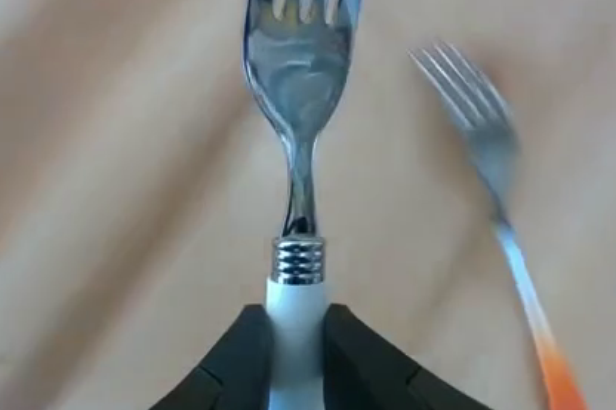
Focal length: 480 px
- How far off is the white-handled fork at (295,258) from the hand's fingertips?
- Around 2.2 centimeters to the white-handled fork at (295,258).
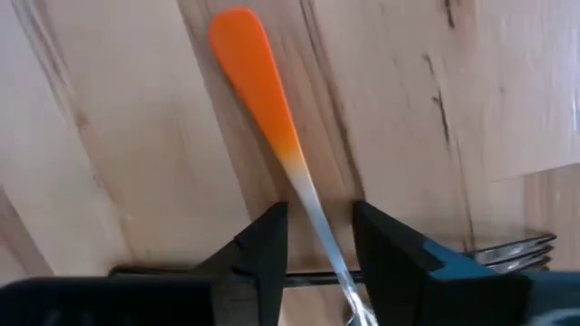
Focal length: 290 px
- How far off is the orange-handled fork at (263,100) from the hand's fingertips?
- Around 4.7 centimeters to the orange-handled fork at (263,100).
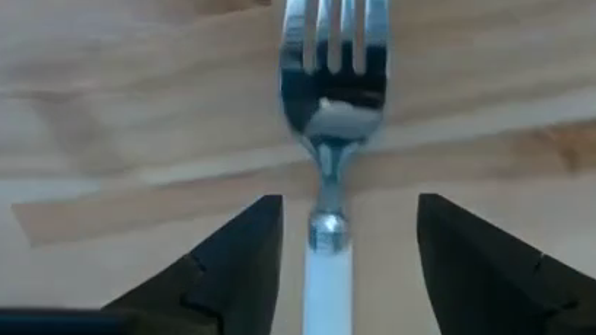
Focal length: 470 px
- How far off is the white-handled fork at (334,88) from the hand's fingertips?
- Around 3.0 centimeters to the white-handled fork at (334,88).
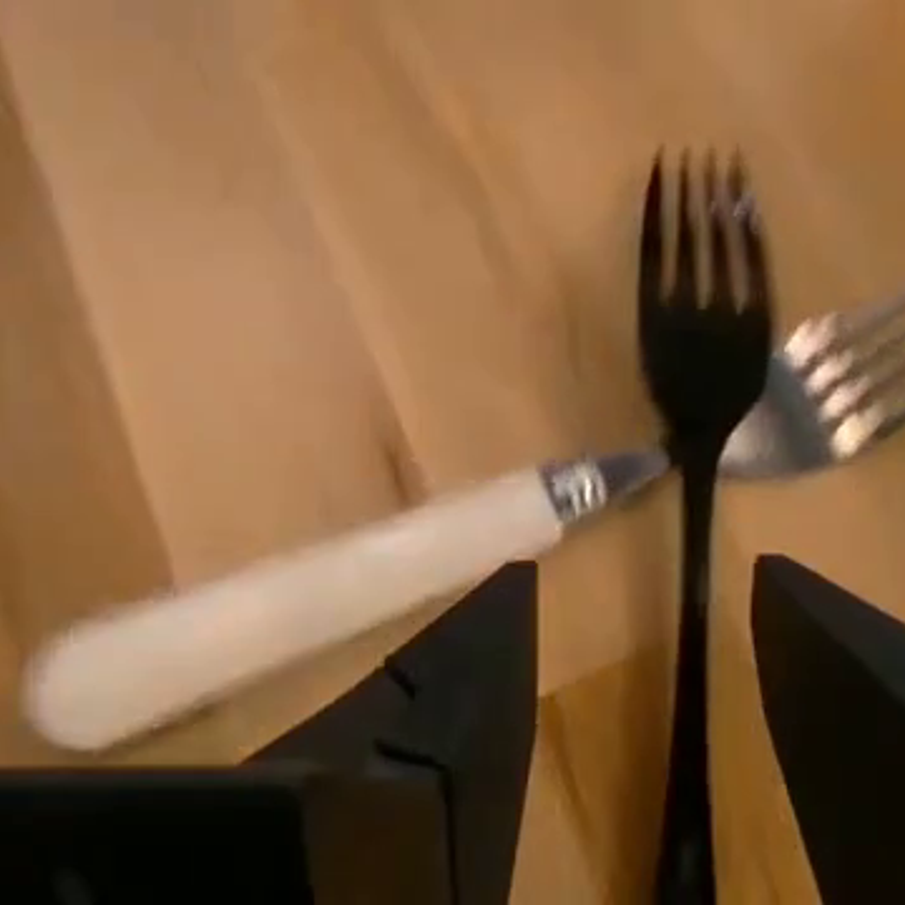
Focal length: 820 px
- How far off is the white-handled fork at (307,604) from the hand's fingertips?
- Around 5.4 centimeters to the white-handled fork at (307,604).
